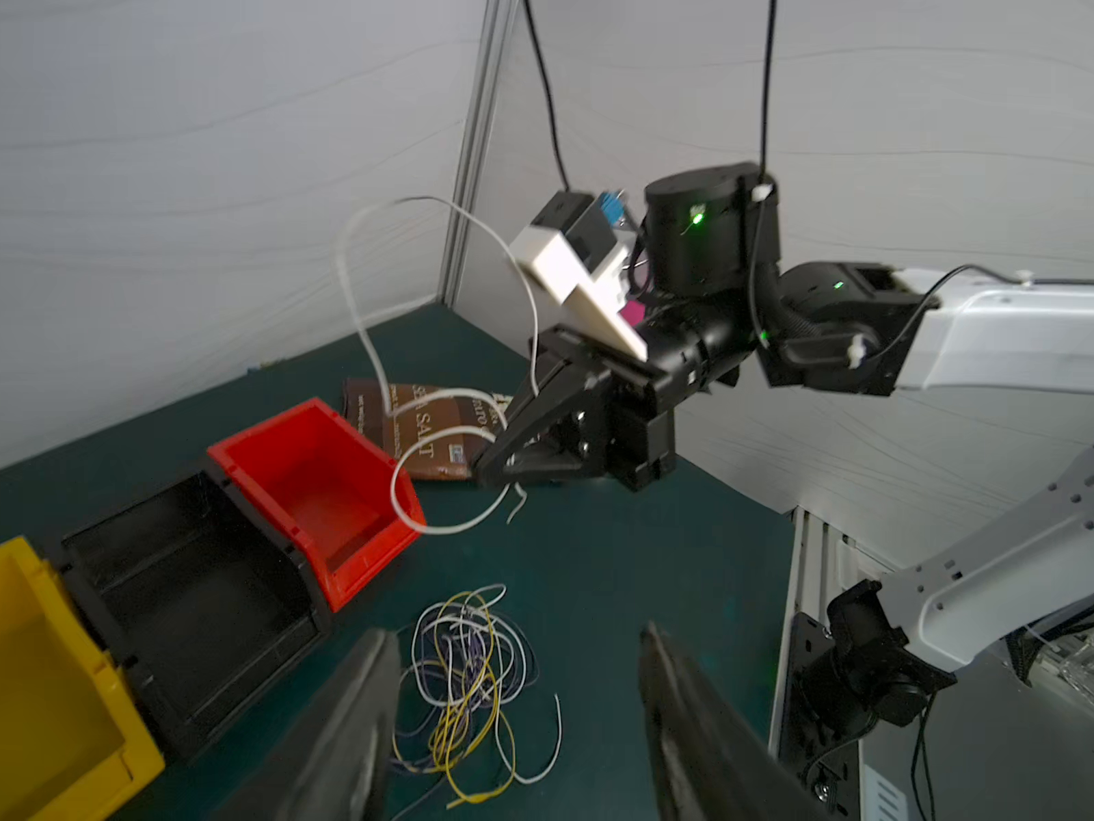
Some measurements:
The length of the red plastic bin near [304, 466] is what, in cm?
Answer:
Around 18.1 cm long.
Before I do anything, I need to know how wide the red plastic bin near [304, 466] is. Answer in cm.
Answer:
The red plastic bin near [304, 466]: about 11.9 cm.
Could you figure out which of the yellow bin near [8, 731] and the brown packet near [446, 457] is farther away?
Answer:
the brown packet
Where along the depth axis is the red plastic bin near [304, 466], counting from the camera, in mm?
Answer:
It's about 527 mm away.
